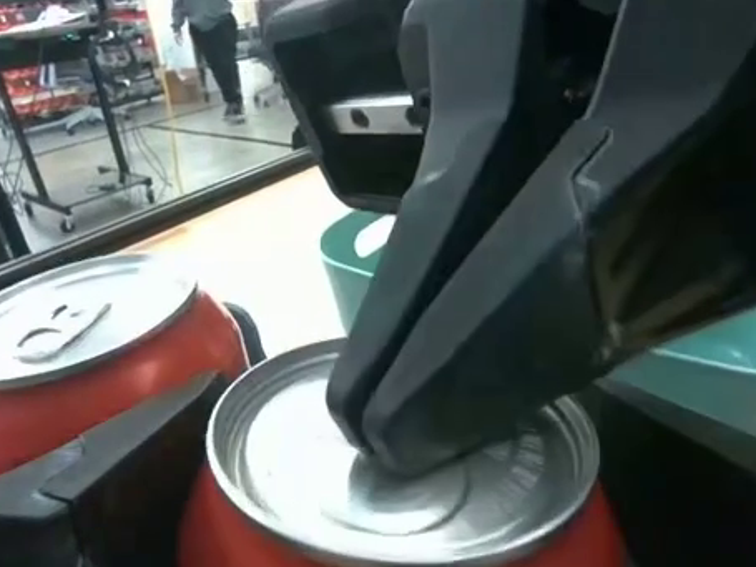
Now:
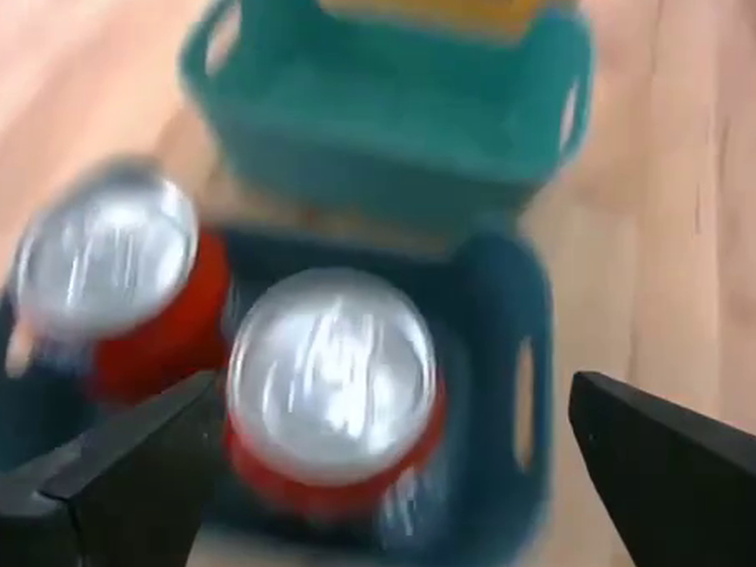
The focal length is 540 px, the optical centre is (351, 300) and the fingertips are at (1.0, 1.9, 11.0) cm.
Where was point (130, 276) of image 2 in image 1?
[81, 330]
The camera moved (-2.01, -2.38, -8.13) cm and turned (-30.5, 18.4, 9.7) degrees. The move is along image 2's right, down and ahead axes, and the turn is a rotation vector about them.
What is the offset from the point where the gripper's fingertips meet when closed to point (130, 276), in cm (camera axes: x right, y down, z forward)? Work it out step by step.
Match in image 1: (81, 330)
Lens distortion: small
Corrected for the turn = (81, 330) rotated by (30.5, -18.4, -9.7) degrees = (-259, 71)
Parallax in x = -259 - 130 = -389 px
Pixels from centre = -259 - 351 = -610 px
Depth = (focal length * move right - pixels from centre * move ahead) / parallax = (540 * (-2.01) - (-610) * (-8.13)) / (-389) = (-1085.4 - 4959.3) / (-389) = -6044.7 / (-389) = 15.5 cm
Right of the camera = (x - centre x) * depth / focal length = (130 - 351) * 15.5 / 540 = -6.3 cm
Down from the camera = (y - centre y) * depth / focal length = (276 - 300) * 15.5 / 540 = -0.7 cm
Offset = (right, down, depth) - fingertips = (-6.3, -0.7, 15.5) - (1.0, 1.9, 11.0) = (-7.3, -2.6, 4.5) cm
Would the fingertips close on that exact spot? no
